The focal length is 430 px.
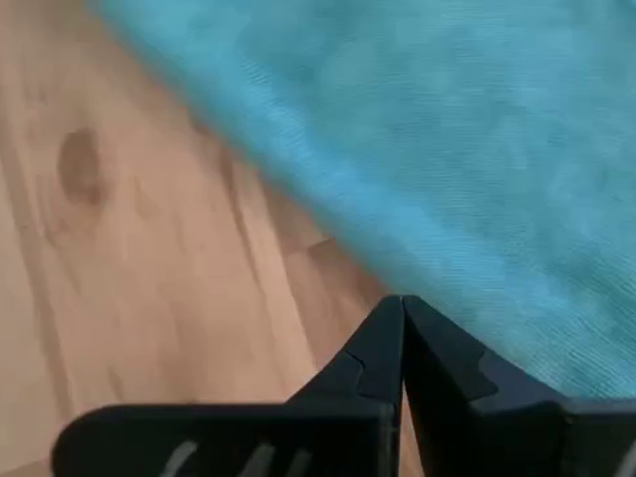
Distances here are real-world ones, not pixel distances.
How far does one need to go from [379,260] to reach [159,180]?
0.287 ft

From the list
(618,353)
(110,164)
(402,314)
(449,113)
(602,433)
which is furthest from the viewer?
(110,164)

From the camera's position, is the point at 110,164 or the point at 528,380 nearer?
the point at 528,380

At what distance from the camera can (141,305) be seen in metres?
0.16

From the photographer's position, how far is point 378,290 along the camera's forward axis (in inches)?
5.84

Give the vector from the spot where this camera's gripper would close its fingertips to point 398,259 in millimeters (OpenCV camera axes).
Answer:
(6, -12, 35)

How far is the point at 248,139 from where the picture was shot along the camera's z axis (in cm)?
15.9

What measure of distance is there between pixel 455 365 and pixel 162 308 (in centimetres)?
12.1

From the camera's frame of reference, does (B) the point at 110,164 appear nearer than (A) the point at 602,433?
No

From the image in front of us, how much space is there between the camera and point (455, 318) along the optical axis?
136mm

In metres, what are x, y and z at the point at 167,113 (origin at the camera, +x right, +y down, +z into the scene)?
(-0.057, -0.048, 0.169)

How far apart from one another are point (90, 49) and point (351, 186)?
0.12m

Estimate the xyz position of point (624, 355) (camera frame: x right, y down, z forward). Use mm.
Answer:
(96, 37, 126)

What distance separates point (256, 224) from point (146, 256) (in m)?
0.04

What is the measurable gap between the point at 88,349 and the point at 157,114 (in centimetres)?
9.0

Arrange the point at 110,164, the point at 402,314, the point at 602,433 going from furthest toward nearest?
the point at 110,164 → the point at 402,314 → the point at 602,433

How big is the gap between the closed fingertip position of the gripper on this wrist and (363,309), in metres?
0.04

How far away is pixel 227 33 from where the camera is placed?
16.7 centimetres

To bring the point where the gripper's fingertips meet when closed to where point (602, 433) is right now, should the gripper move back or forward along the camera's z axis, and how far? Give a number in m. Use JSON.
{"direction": "back", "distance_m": 0.075}

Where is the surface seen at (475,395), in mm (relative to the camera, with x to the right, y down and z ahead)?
(22, 22, 58)

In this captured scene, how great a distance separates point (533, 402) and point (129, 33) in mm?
187

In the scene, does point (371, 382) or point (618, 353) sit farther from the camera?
point (618, 353)

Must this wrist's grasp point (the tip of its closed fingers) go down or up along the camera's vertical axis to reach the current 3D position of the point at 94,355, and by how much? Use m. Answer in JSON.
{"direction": "down", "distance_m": 0.023}

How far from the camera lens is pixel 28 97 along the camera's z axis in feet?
0.59

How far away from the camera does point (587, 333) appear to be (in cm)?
12.9

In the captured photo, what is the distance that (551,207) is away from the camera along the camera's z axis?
0.14 m

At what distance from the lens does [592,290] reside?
131 mm
